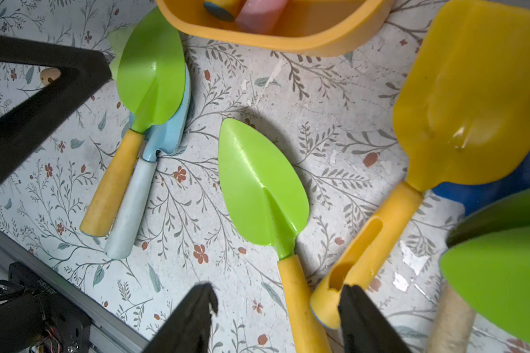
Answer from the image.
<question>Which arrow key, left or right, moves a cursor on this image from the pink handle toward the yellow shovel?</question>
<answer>right</answer>
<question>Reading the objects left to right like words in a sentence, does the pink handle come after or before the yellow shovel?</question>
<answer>before</answer>
